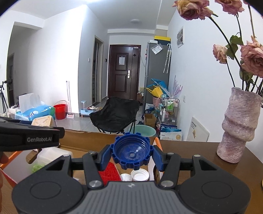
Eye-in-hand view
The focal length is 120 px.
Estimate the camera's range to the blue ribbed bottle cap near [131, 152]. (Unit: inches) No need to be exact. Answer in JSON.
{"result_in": 6}
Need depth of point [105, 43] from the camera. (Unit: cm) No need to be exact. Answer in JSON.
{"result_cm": 366}
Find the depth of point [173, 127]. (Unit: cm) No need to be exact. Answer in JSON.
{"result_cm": 176}
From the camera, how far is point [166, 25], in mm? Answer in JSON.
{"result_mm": 2584}
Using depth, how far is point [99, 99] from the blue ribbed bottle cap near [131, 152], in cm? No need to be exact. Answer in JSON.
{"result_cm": 383}
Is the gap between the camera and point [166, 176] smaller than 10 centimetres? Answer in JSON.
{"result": true}
